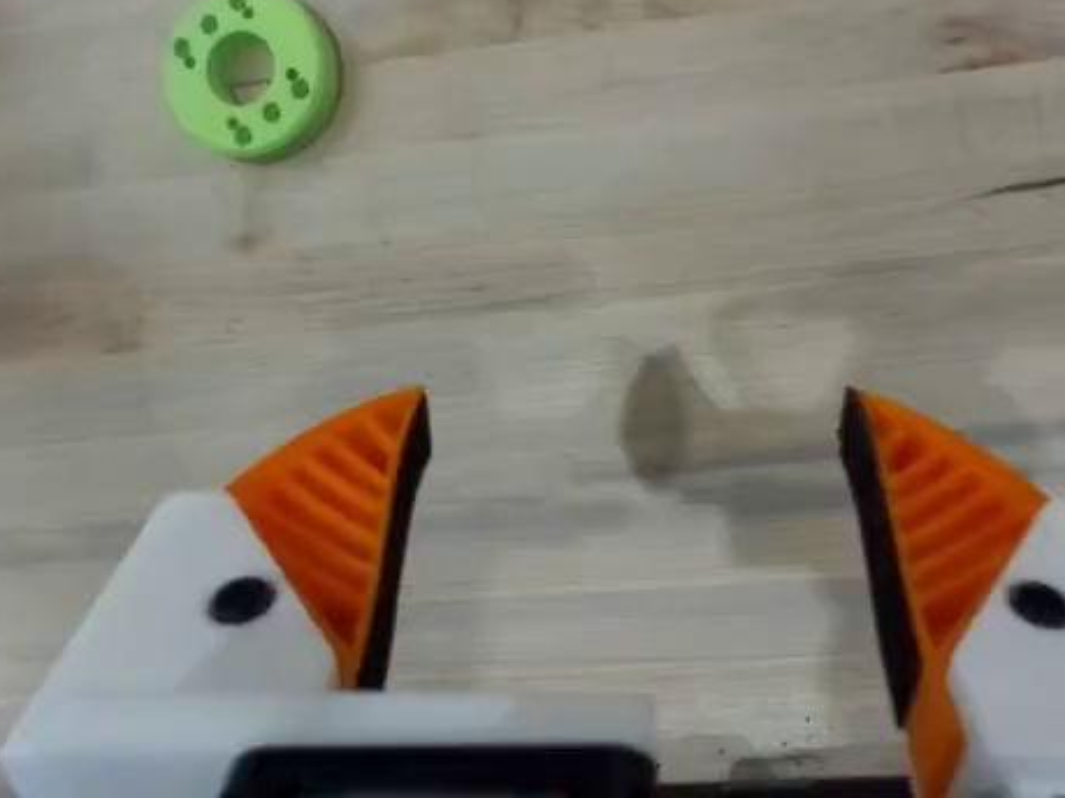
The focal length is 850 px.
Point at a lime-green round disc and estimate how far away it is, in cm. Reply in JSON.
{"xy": [261, 128], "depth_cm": 43.5}
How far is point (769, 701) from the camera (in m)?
0.423
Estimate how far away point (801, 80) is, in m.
0.419
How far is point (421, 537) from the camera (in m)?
0.446
